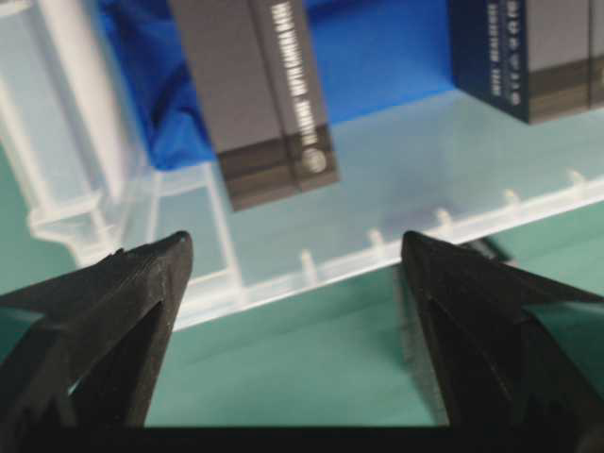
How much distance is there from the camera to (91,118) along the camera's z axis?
0.238 meters

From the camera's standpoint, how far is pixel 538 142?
297mm

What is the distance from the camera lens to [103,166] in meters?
0.241

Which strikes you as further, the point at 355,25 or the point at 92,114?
the point at 355,25

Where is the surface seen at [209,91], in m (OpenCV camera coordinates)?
(-0.035, -0.055, 0.254)

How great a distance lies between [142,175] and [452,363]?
225mm

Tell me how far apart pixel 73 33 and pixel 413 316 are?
1.032 feet

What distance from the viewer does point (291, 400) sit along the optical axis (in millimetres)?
479

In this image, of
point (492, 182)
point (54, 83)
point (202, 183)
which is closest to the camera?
point (54, 83)

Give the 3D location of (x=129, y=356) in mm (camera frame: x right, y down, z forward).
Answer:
(-36, 30, 135)

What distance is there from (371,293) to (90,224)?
0.895ft

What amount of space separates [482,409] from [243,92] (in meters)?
0.173

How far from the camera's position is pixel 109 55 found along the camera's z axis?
0.298 metres

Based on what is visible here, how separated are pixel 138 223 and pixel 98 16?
103mm

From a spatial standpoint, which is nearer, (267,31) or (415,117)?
(267,31)

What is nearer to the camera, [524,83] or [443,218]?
[443,218]

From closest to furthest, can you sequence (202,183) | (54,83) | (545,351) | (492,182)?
(545,351) → (54,83) → (492,182) → (202,183)

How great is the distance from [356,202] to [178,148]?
12.1cm

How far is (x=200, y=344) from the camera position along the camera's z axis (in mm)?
440

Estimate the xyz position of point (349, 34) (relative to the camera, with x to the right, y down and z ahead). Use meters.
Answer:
(0.033, -0.108, 0.346)

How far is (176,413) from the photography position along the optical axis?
0.461 m

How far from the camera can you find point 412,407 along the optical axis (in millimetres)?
507

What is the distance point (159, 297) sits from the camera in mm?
141
